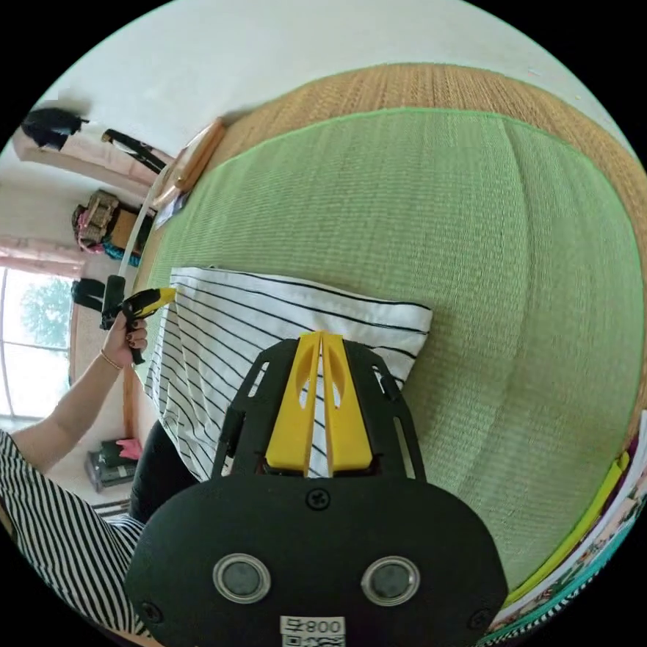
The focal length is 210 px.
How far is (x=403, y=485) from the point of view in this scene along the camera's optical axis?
1.72 inches

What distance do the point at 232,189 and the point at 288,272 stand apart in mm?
299

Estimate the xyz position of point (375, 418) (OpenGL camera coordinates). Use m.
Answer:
(0.020, -0.035, -0.070)

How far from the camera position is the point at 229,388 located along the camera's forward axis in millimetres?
254

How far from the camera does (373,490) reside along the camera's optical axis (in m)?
0.04

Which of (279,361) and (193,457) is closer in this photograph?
(279,361)

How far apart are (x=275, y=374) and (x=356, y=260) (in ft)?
0.52

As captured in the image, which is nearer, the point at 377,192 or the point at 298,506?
the point at 298,506

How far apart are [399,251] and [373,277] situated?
1.42 inches

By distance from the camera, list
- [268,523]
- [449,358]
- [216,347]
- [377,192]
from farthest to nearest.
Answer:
[216,347] > [377,192] > [449,358] > [268,523]

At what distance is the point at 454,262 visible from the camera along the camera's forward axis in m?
0.16

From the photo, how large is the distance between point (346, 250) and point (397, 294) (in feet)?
0.25

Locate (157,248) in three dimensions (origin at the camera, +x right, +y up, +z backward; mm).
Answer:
(-628, 300, -616)

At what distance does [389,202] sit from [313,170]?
5.59 inches

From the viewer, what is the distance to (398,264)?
18.5 centimetres

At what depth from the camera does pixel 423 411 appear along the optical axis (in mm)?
151

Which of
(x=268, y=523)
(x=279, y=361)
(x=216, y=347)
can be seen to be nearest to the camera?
(x=268, y=523)

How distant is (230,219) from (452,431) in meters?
0.46

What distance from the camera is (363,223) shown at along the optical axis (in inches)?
8.25

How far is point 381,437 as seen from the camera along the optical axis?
63 millimetres

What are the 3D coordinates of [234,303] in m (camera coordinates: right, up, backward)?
(-0.127, 0.030, -0.280)

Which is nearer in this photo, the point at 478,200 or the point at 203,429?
the point at 478,200

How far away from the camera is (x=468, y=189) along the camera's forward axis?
0.511 ft
